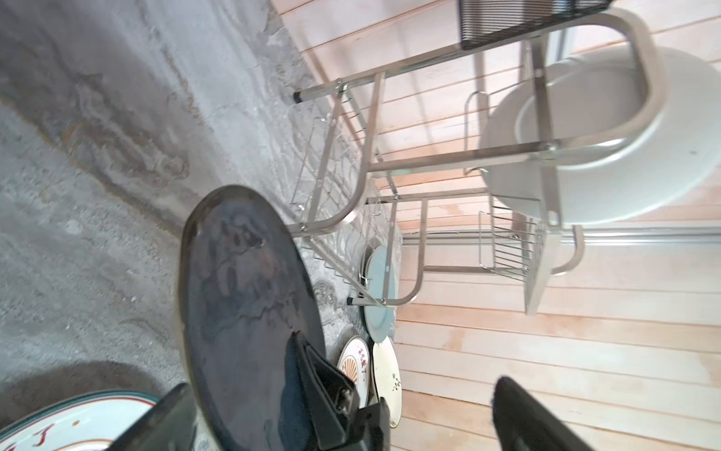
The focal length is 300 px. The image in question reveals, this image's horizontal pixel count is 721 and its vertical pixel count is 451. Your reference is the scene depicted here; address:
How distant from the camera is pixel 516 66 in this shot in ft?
1.729

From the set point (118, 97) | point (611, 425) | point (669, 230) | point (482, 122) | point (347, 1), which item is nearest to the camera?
point (118, 97)

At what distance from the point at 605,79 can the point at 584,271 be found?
29.39 inches

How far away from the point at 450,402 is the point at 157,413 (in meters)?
0.950

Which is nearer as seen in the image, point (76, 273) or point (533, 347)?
point (76, 273)

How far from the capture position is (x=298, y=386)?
0.237 m

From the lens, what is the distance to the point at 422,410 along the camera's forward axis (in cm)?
88.8

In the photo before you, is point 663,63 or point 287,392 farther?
point 663,63

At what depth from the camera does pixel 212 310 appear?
0.153m

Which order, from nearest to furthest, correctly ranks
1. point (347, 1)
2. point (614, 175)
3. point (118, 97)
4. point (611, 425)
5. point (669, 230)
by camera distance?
point (118, 97) < point (614, 175) < point (347, 1) < point (611, 425) < point (669, 230)

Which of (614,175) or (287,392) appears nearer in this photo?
(287,392)

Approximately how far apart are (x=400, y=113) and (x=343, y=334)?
43.9 cm

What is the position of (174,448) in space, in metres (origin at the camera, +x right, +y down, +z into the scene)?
(-0.050, 0.056, 0.079)

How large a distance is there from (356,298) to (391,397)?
0.310 metres

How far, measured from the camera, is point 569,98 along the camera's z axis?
31.4 centimetres

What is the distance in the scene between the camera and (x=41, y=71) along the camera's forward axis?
0.197 meters

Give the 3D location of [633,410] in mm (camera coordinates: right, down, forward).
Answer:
(632, 400, 749)

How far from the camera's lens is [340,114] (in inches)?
16.97

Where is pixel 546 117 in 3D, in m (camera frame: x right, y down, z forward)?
(0.178, -0.098, 0.304)

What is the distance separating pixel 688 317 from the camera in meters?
0.783

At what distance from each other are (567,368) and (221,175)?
92.9 cm

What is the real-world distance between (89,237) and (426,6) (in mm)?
495

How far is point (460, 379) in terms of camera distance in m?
0.889
